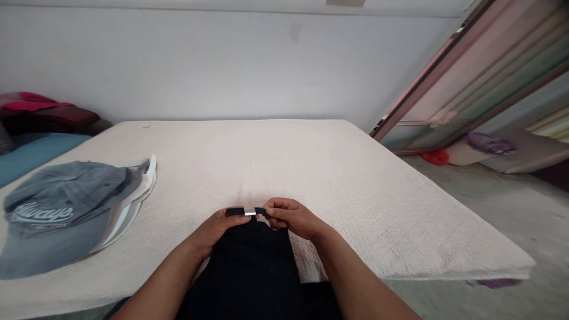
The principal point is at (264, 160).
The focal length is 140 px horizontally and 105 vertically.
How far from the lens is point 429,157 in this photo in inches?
48.21

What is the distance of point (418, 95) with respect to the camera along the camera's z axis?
0.744 metres

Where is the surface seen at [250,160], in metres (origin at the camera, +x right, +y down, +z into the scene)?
(-0.051, 0.000, 0.519)

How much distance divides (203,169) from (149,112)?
0.598 meters

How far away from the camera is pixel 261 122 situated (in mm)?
820

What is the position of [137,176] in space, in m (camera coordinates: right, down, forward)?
(-0.335, 0.058, 0.373)

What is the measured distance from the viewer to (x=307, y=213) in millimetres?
246

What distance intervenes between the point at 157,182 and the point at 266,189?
338 mm

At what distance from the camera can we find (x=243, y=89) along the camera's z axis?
0.742 meters

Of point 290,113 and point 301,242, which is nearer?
point 301,242

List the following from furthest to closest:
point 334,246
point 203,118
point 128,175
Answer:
1. point 203,118
2. point 128,175
3. point 334,246

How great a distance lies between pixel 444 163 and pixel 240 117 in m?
1.761

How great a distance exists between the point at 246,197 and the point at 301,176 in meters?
0.197

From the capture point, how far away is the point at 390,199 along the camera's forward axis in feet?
1.321

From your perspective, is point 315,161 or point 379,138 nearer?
point 315,161

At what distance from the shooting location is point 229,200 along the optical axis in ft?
1.261

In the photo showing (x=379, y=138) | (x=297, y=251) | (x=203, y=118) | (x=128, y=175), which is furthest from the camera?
(x=379, y=138)

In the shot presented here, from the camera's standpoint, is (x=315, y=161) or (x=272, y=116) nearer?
(x=315, y=161)

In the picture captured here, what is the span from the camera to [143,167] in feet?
1.469

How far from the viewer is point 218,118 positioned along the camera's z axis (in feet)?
2.647

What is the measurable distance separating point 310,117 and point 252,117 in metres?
0.373

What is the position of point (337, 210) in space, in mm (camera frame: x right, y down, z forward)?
(193, 175, 367)

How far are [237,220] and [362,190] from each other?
390 mm
